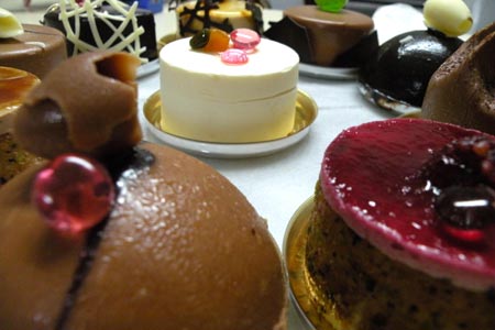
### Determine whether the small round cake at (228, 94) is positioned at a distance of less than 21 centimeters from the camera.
No

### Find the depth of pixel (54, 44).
Roughly 41.9 centimeters

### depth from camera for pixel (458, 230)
Roughly 26.7 centimeters

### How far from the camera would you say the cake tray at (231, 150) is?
Roughly 38.5 centimeters

